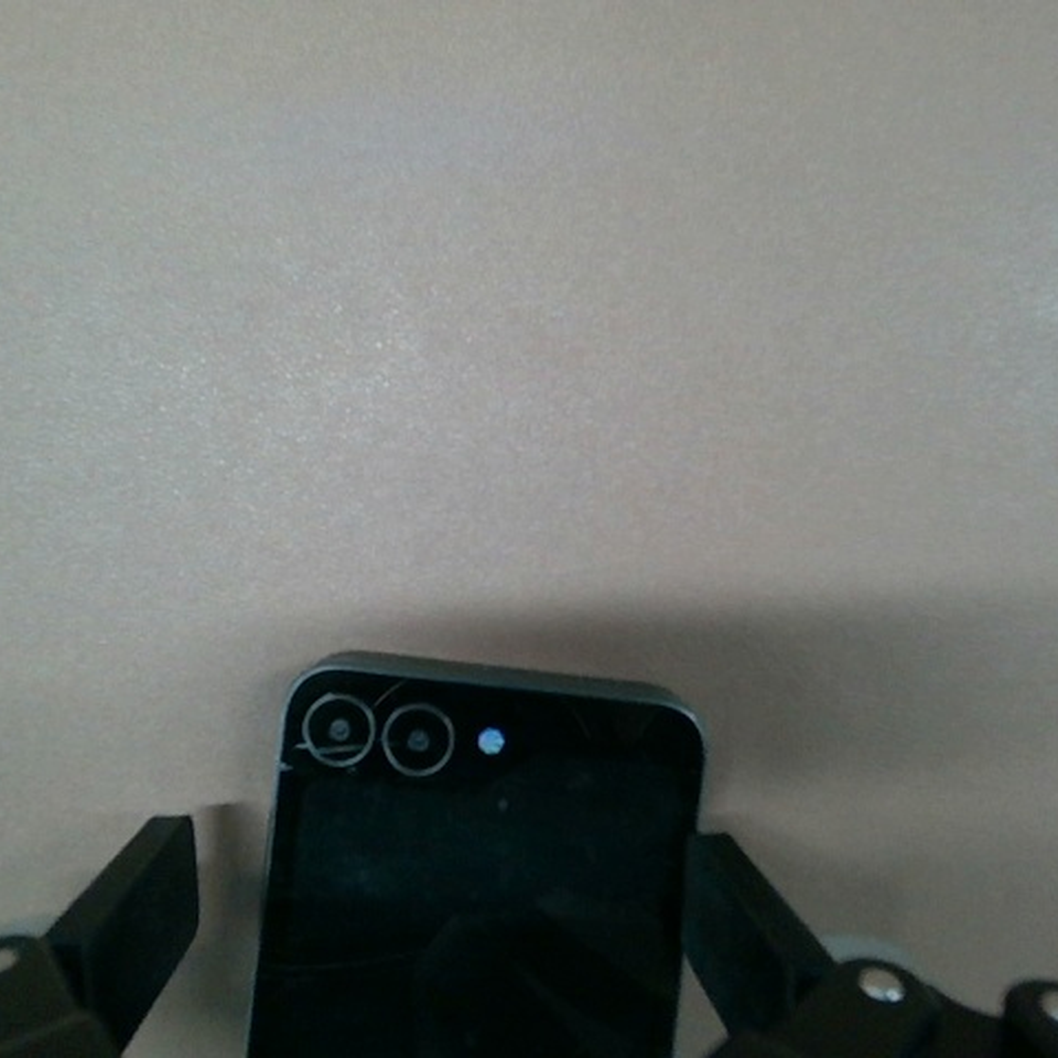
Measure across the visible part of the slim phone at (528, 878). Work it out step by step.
Physical size ≈ 6.9 cm
Endpoints: (270, 851), (680, 894)
Size in the image = √((680 - 270)² + (894 - 851)²) = 412 px
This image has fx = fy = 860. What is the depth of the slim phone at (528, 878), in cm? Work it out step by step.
Depth = focal length · physical size / size in the image = 860 · 6.9 / 412 = 14.4 cm
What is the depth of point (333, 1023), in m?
0.143
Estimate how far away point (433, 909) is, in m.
0.142
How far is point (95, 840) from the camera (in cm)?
15.7
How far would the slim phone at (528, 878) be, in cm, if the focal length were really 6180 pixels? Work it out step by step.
Depth = focal length · physical size / size in the image = 6180 · 6.9 / 412 = 103.5 cm
